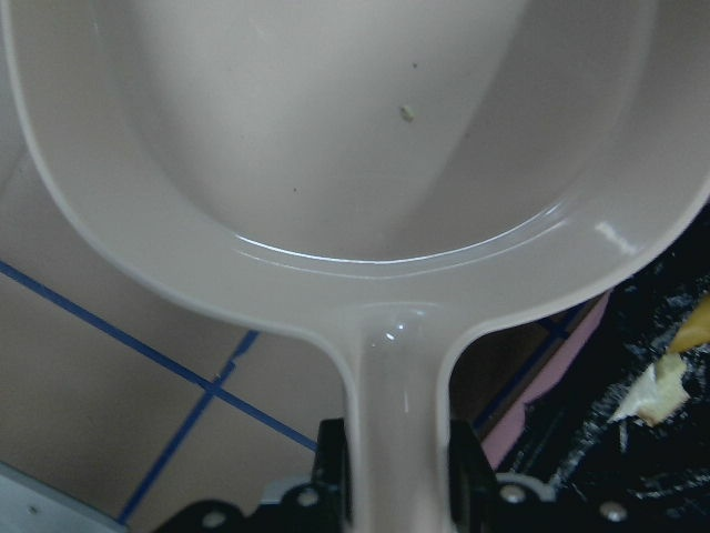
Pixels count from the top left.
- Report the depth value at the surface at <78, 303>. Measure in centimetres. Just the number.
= 46.8
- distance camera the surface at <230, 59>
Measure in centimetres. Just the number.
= 19.7
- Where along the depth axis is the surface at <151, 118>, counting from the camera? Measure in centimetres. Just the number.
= 19.9
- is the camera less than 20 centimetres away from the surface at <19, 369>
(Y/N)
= N
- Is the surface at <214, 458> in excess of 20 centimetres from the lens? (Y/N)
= Y
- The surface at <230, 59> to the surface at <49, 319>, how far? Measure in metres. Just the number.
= 0.382
